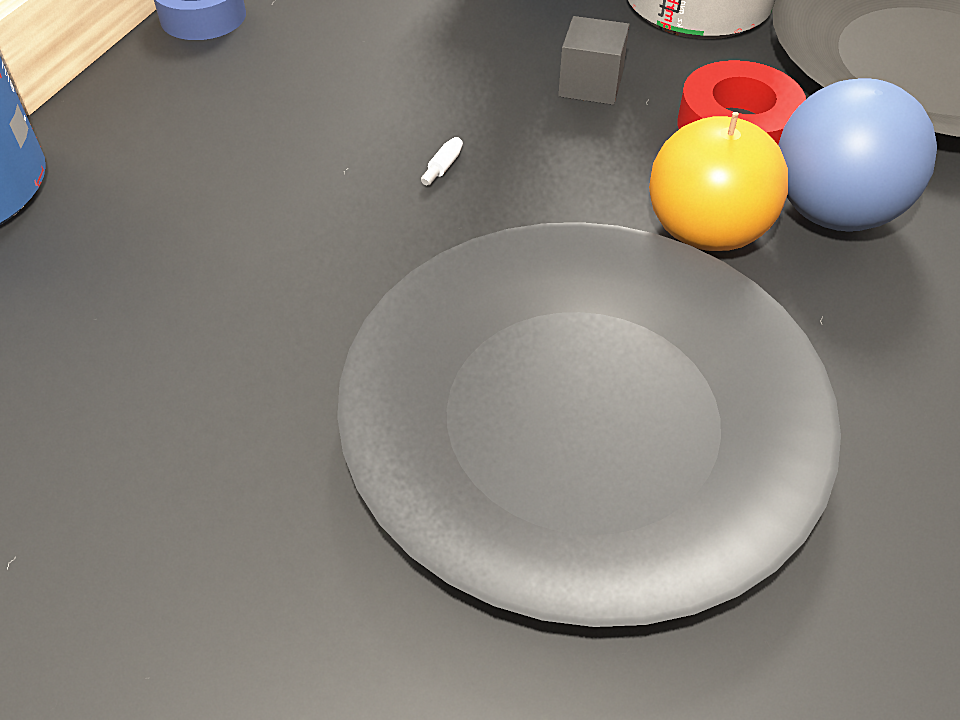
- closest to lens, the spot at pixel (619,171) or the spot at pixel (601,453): The spot at pixel (601,453).
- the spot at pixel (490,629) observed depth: 318 mm.
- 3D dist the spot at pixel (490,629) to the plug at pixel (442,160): 237 mm.
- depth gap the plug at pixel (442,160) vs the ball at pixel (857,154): 68 mm.
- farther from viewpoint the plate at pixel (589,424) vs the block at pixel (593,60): The block.
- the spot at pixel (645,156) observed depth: 476 mm.
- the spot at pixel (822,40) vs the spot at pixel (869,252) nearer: The spot at pixel (869,252).
